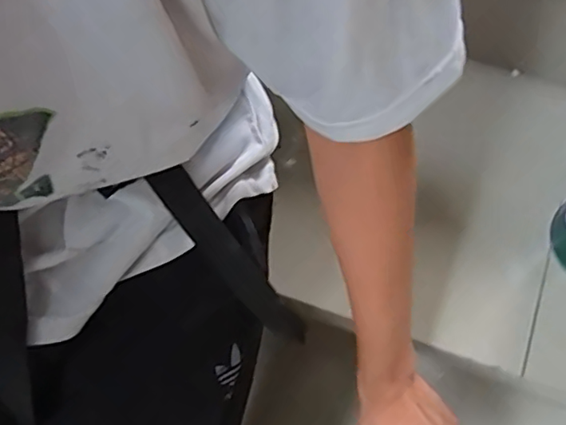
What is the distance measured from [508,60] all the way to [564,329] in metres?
0.287

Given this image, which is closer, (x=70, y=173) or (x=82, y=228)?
(x=70, y=173)

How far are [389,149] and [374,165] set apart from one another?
0.043 ft

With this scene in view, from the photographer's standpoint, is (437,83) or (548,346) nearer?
(437,83)

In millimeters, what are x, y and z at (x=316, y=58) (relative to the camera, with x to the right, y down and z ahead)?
(16, -71, 255)

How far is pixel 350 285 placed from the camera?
0.403 metres

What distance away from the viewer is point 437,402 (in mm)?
453

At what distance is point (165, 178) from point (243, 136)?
0.251ft

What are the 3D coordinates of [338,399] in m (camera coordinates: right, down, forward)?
(0.071, 0.238, 0.688)

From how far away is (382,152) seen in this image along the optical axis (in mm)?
320

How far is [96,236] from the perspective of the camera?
0.377 meters

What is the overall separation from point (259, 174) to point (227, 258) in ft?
0.248

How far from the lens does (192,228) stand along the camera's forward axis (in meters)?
0.384

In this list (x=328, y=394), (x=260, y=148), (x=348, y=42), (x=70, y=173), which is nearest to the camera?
(x=348, y=42)

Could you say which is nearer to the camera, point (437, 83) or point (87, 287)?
point (437, 83)

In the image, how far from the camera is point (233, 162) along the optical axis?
0.421 metres

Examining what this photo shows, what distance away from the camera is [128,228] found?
38.2cm

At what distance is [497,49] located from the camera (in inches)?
21.78

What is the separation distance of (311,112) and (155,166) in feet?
0.360

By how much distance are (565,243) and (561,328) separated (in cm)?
8.1

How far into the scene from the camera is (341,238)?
1.264 ft

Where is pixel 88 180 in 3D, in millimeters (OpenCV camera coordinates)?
(-117, -19, 346)

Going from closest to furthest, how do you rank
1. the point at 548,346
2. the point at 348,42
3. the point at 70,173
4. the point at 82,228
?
the point at 348,42, the point at 70,173, the point at 82,228, the point at 548,346
